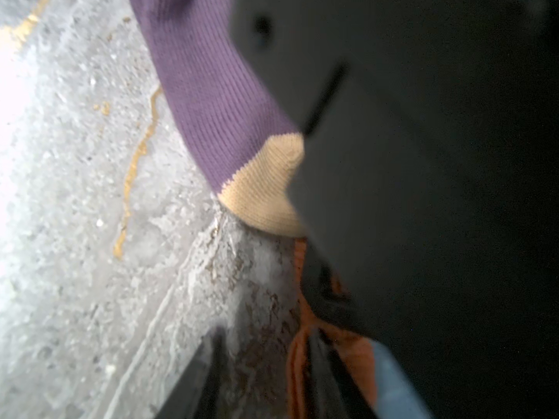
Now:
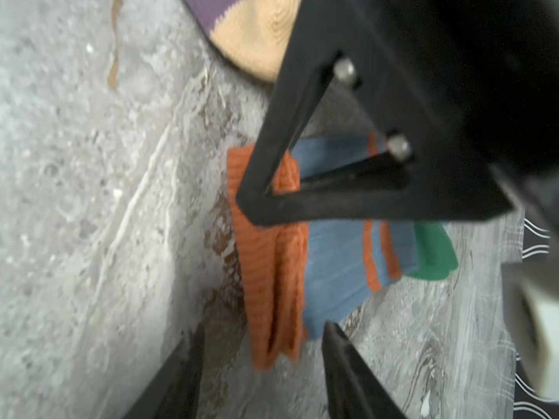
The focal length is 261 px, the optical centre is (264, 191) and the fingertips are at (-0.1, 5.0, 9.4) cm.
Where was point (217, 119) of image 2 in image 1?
[225, 270]
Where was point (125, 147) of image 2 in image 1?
[124, 317]
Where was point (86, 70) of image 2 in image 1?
[93, 244]
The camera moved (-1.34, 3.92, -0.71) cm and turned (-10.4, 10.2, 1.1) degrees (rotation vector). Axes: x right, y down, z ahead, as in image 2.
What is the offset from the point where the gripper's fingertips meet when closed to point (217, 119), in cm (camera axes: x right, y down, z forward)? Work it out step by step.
Same point in image 1: (225, 270)
Lens distortion: small, but non-square pixels can throw off triangulation
Depth ≈ 10.9 cm
Right of the camera ≈ -2.0 cm
Down from the camera ≈ -2.8 cm
From the fingertips = (right, down, depth) − fingertips = (-2.0, -2.8, 10.9) − (-0.1, 5.0, 9.4) = (-1.9, -7.8, 1.5) cm
Between the fingers? no
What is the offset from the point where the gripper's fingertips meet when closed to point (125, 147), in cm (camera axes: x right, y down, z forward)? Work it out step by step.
Same point in image 1: (124, 317)
Lens distortion: small, but non-square pixels can throw off triangulation
Depth ≈ 9.0 cm
Right of the camera = (x − centre x) × depth / focal length = (125 − 264) × 9.0 / 261 = -4.8 cm
Down from the camera = (y − centre y) × depth / focal length = (147 − 191) × 9.0 / 261 = -1.5 cm
From the fingertips = (right, down, depth) − fingertips = (-4.8, -1.5, 9.0) − (-0.1, 5.0, 9.4) = (-4.7, -6.5, -0.4) cm
Between the fingers? no
